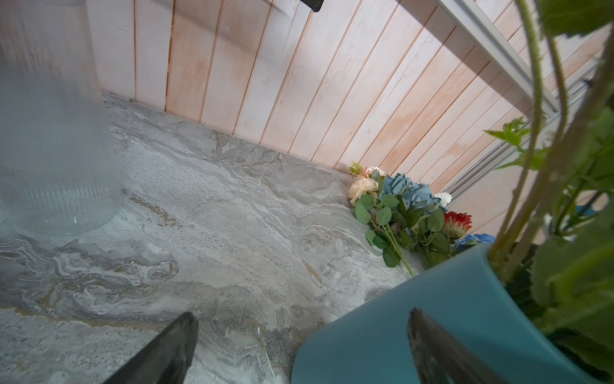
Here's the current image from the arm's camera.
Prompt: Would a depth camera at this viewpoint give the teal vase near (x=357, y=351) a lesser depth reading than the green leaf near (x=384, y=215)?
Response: yes

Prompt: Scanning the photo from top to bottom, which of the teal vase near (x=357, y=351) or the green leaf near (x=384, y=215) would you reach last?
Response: the teal vase

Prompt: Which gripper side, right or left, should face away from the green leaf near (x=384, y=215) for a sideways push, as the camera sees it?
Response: left

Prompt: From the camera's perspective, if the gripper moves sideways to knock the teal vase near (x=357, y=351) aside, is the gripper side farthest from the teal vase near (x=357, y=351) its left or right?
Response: left

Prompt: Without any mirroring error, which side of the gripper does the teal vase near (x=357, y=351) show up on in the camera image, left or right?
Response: right

